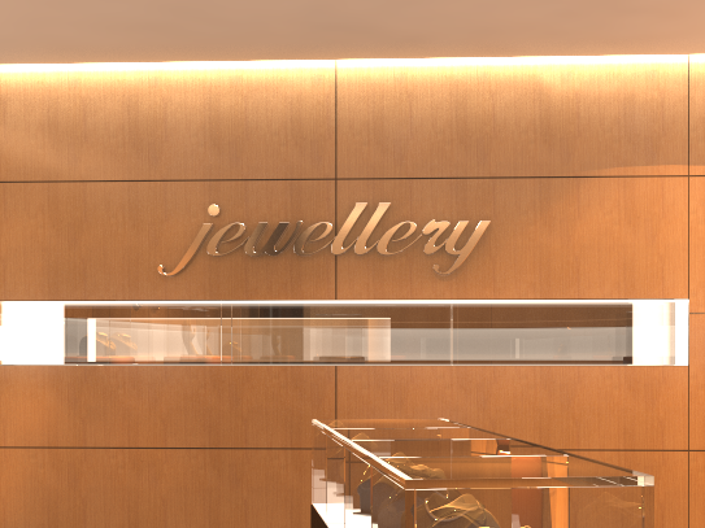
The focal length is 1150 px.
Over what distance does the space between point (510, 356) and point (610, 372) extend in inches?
24.1

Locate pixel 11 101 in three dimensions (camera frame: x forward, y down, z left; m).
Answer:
(7.33, -1.01, 2.14)

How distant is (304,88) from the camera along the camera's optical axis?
7.22 metres

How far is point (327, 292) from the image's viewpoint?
7.11 m

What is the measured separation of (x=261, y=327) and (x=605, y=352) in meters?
2.11

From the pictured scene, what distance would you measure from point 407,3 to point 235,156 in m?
1.71

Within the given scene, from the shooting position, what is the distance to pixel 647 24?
636 centimetres

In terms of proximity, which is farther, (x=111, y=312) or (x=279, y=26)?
(x=111, y=312)

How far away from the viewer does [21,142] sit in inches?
288

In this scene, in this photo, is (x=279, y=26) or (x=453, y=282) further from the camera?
(x=453, y=282)

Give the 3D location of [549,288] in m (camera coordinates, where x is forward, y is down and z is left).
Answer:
(7.02, 0.15, -1.20)

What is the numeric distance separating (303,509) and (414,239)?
70.9 inches

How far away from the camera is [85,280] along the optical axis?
7215mm

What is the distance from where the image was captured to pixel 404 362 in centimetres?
705

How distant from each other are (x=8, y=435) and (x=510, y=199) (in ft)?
11.3

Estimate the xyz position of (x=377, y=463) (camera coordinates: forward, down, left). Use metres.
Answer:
(3.08, 0.54, -0.07)

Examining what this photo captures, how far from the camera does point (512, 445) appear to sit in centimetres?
362

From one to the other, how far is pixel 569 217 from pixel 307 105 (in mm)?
1751

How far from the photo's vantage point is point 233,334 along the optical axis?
23.4 feet

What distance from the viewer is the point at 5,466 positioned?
7153 mm
